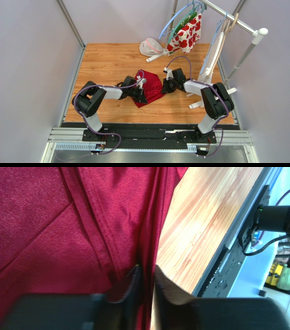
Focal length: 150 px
### Whether the napkin seen at [68, 235] is to the gripper's right.
No

